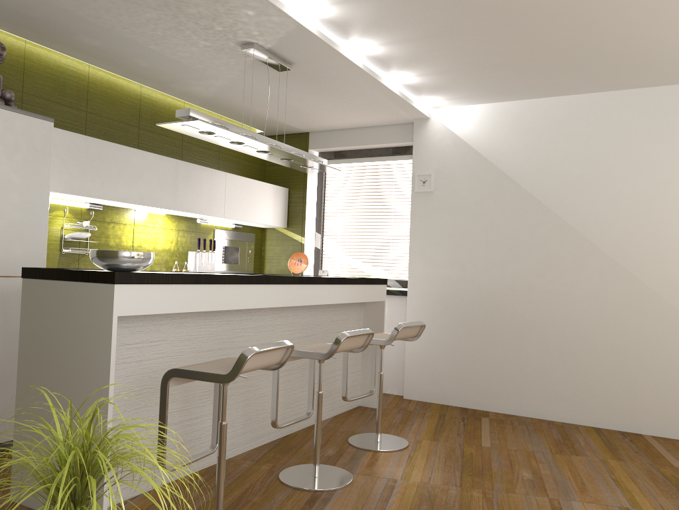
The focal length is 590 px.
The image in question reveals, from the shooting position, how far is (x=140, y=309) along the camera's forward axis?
2.71 m

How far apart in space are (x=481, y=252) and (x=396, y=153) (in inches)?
56.6

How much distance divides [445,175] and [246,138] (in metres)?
2.39

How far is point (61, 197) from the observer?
14.0ft

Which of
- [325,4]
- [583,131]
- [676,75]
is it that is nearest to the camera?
[325,4]

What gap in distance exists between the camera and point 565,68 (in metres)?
4.36

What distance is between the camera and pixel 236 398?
3676 mm

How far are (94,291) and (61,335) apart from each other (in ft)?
0.98

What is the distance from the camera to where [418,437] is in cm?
425

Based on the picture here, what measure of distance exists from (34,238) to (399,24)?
105 inches

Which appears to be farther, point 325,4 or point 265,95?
point 265,95

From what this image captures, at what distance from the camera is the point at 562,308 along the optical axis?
195 inches

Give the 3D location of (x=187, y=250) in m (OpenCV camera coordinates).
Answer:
(-1.44, -0.05, 5.55)

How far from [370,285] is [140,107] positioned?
2.47 m

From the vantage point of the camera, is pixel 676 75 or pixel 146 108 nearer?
pixel 676 75

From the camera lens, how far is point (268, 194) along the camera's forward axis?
610 centimetres

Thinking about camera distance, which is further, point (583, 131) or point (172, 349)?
point (583, 131)

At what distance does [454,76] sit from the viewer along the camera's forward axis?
4.65 m

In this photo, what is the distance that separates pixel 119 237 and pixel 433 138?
2.95 metres

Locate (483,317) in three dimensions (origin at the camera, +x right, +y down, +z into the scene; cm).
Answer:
(129, 56, 526)

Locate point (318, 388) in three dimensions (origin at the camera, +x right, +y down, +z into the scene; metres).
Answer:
(-0.12, 0.76, 3.35)

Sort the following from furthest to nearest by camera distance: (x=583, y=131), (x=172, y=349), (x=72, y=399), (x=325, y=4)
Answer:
1. (x=583, y=131)
2. (x=325, y=4)
3. (x=172, y=349)
4. (x=72, y=399)

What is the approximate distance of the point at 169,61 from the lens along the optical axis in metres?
4.32
